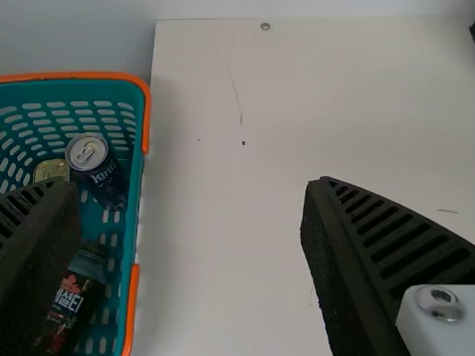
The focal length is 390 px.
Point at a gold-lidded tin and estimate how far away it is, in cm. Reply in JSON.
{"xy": [54, 168], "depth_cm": 59.4}
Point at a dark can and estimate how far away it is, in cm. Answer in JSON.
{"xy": [92, 159], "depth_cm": 48.7}
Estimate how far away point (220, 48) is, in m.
0.580
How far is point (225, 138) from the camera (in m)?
0.510
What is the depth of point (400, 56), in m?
0.561
